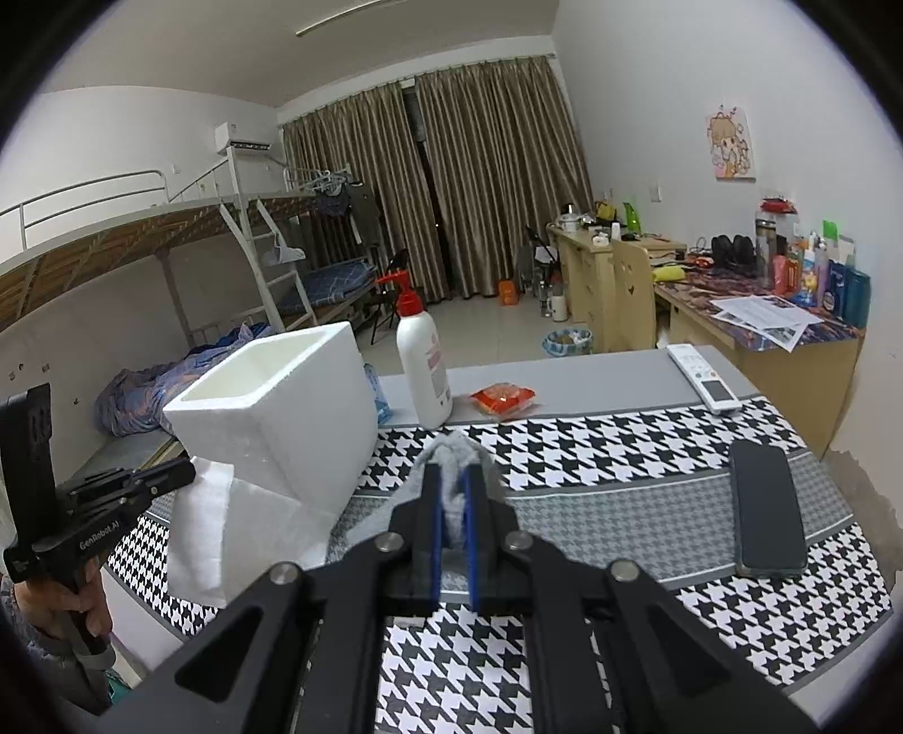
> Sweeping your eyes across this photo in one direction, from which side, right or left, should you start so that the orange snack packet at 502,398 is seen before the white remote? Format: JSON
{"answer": "left"}
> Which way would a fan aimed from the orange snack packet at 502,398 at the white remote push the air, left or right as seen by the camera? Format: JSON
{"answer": "right"}
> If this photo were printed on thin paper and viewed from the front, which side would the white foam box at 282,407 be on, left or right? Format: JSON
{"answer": "left"}
